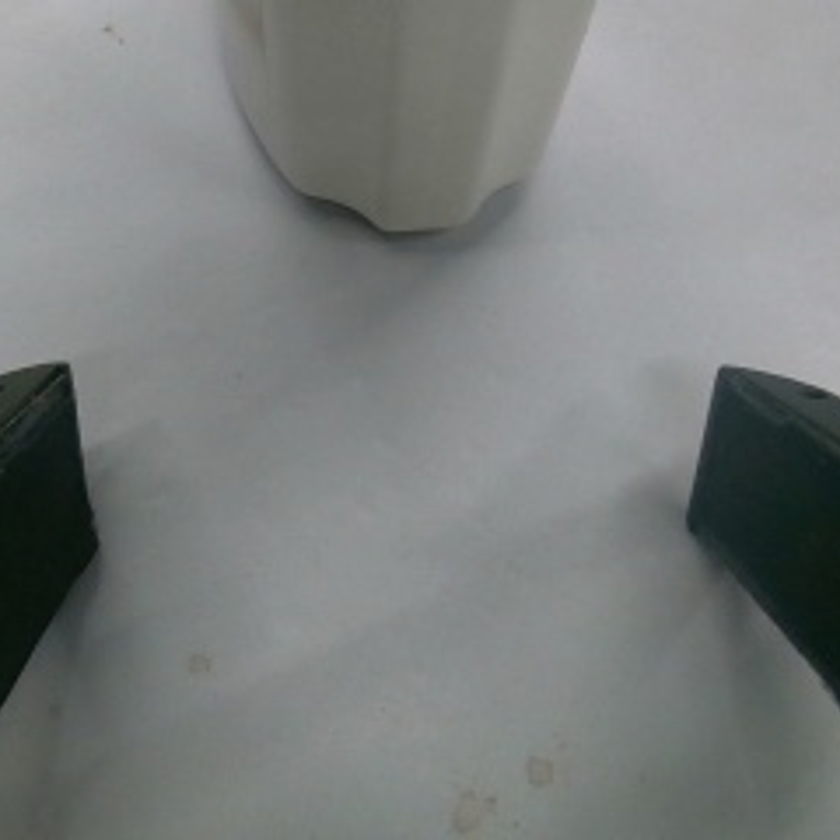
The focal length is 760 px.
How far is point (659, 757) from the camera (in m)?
0.091
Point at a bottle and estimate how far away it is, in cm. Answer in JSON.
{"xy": [397, 92], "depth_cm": 9.7}
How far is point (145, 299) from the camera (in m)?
0.116
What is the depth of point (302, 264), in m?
0.119
